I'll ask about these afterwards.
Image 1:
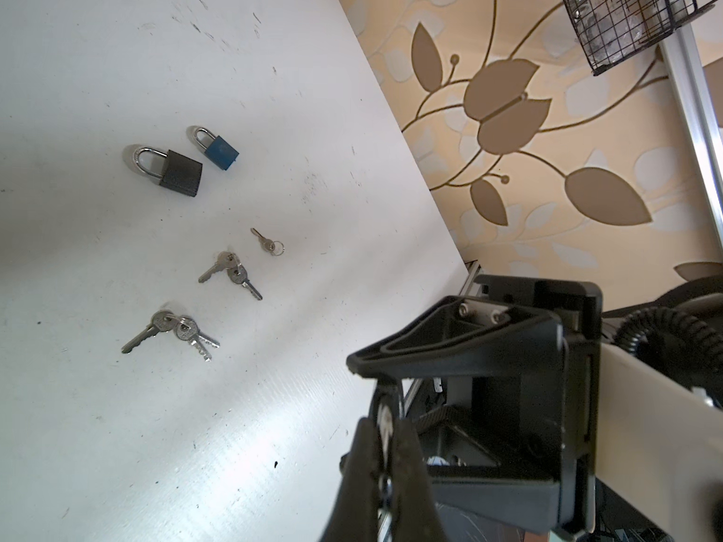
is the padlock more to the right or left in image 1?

left

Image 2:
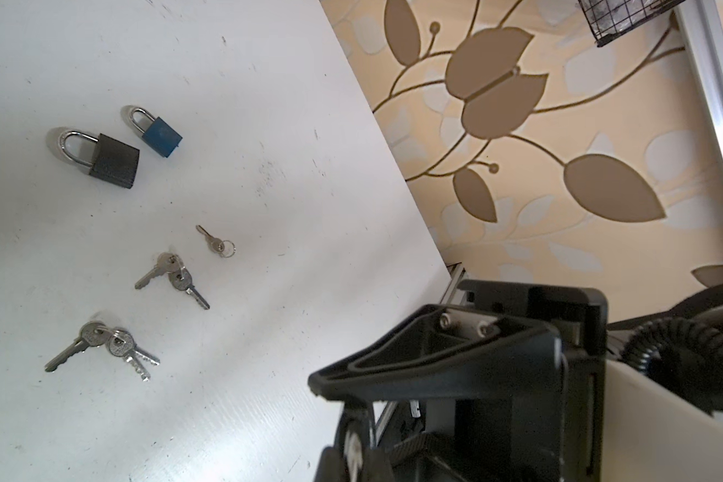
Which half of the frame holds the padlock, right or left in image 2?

left

